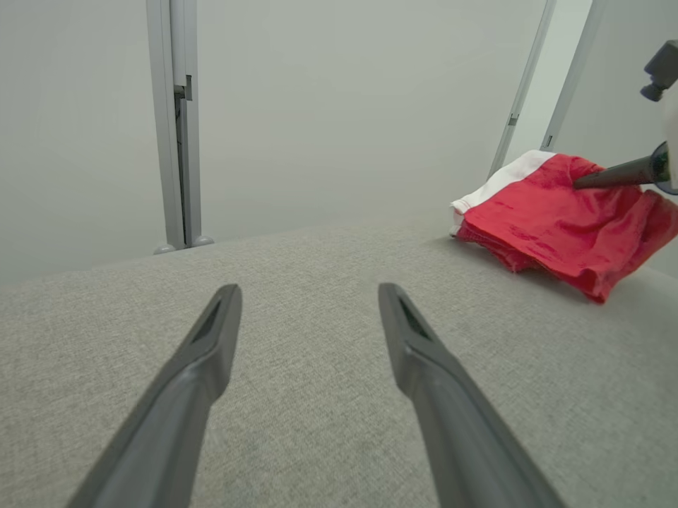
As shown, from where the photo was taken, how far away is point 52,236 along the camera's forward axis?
1.447 ft

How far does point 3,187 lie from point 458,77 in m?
0.96

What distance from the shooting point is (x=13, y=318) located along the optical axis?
21.9 cm

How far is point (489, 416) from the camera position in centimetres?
6.4

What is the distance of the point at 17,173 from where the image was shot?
388 millimetres

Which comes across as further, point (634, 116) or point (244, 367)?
point (634, 116)

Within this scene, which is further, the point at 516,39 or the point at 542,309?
the point at 516,39

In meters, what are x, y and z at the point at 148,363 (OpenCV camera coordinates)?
(-0.109, 0.063, 0.193)

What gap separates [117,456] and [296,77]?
0.66 m

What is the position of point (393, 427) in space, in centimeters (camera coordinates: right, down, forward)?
(2.7, 8.8, 17.8)

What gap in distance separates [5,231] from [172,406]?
20.38 inches

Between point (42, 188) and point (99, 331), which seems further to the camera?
point (42, 188)

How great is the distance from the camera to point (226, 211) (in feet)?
2.06

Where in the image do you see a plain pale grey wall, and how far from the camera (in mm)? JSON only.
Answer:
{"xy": [325, 106], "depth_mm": 676}

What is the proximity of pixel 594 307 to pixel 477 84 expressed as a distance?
826mm

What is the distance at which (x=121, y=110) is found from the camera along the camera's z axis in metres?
0.44

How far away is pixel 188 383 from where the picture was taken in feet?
0.23

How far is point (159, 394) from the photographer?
0.215 ft

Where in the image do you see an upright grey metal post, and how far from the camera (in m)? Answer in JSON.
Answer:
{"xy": [177, 126], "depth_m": 0.520}
